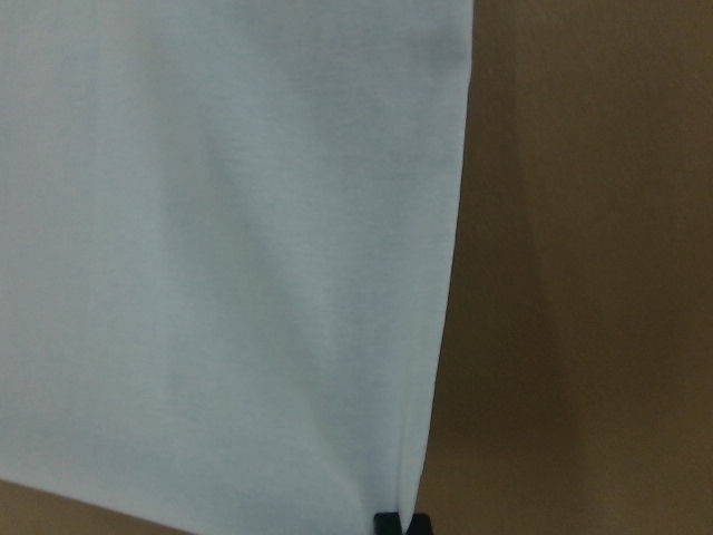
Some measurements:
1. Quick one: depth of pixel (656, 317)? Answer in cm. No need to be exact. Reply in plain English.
17 cm, roughly.
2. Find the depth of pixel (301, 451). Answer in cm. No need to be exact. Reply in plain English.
19 cm, roughly.
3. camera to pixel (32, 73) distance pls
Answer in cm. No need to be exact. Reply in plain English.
Approximately 20 cm.
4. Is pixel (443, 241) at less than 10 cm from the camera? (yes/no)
no
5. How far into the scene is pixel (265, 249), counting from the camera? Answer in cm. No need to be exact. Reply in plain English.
It's roughly 19 cm from the lens.
